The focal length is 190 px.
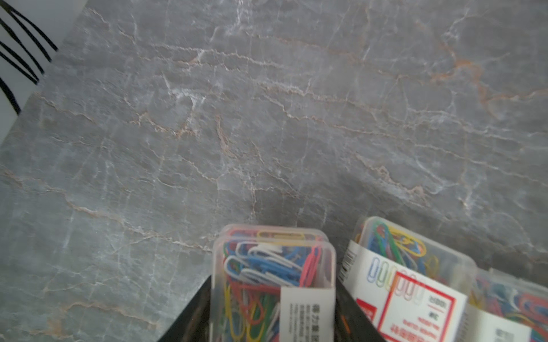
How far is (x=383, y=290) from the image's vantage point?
0.09 metres

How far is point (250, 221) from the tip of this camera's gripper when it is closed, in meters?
0.04

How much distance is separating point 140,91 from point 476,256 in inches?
9.24

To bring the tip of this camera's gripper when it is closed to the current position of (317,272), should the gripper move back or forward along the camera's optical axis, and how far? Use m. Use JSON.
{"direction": "back", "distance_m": 0.030}

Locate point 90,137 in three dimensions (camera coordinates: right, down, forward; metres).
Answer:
(-0.128, -0.024, 0.134)

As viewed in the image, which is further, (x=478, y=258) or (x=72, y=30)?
(x=72, y=30)

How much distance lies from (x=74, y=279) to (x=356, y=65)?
0.23m

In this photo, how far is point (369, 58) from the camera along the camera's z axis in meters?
0.13

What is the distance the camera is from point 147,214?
4.96 inches

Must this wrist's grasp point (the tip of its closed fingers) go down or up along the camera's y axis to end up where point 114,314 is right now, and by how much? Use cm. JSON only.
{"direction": "down", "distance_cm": 3.4}

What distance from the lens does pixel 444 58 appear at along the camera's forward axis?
0.405ft

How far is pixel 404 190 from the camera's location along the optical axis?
11.7 cm

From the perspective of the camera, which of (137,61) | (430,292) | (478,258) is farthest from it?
(137,61)

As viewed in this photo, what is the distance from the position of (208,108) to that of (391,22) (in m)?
0.14

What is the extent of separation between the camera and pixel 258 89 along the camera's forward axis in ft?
0.42

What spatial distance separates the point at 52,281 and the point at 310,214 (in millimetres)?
173

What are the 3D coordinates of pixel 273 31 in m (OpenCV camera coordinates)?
(0.001, -0.092, 0.133)

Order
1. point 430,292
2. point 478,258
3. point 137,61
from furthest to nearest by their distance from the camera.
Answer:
point 137,61
point 478,258
point 430,292

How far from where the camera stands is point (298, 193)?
0.397ft

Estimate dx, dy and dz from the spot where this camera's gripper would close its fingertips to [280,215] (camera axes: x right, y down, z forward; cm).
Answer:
(0.5, -2.6, 2.5)

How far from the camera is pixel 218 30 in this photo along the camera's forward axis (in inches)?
5.33

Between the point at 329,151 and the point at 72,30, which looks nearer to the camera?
the point at 329,151

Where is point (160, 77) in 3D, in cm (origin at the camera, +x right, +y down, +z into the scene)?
(-7.9, -6.3, 13.5)

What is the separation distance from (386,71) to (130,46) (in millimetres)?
179

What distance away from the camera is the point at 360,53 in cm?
12.7

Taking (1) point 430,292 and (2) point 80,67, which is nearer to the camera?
(1) point 430,292

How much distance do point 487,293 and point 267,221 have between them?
0.358 ft
